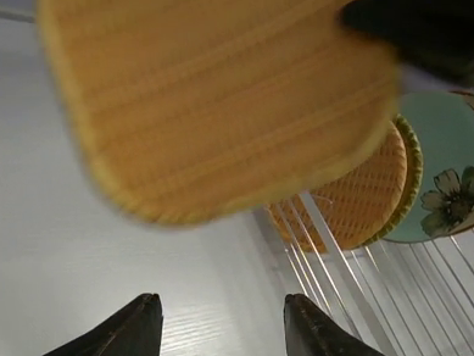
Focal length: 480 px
Question: how far do the fingers have to go forward to get to the orange woven plate at (216,87)
Use a full sentence.
Answer: Moving straight along its axis, the tool tip reaches the level of the orange woven plate at (216,87) after 175mm.

Question: Is the orange woven plate at (216,87) within 20mm of the gripper's line of approach?
Answer: no

